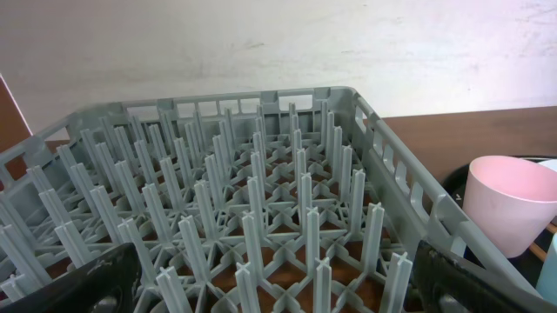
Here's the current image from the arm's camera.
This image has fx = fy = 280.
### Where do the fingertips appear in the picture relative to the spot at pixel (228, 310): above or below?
Above.

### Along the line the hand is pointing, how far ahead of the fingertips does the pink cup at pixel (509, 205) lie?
132 mm.

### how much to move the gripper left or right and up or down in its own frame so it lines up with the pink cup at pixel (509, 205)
Right: 203 mm, then down: 74 mm.

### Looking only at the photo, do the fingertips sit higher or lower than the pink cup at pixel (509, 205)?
Lower.

